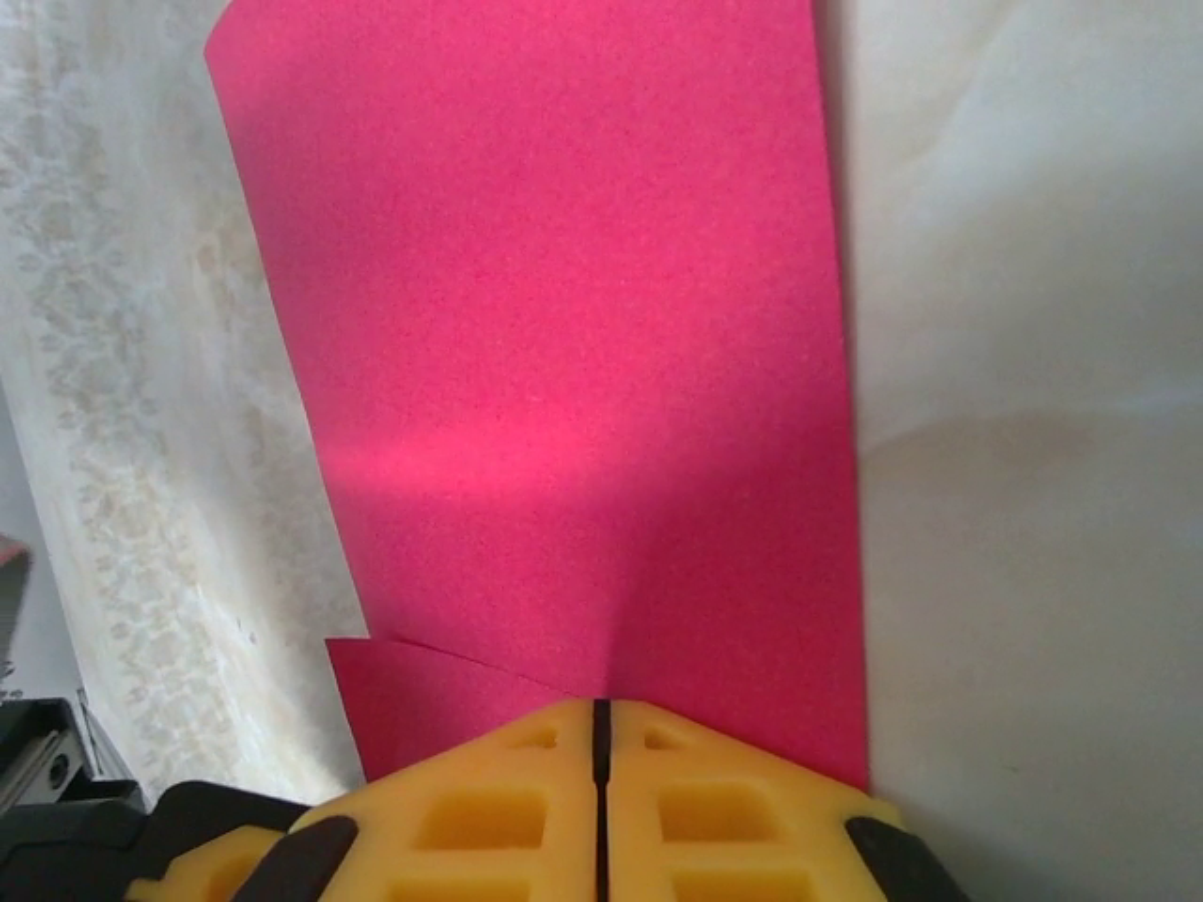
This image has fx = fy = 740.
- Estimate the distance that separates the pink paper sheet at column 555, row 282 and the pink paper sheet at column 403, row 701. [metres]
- ~0.092 m
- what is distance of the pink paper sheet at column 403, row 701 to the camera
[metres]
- ~0.139 m
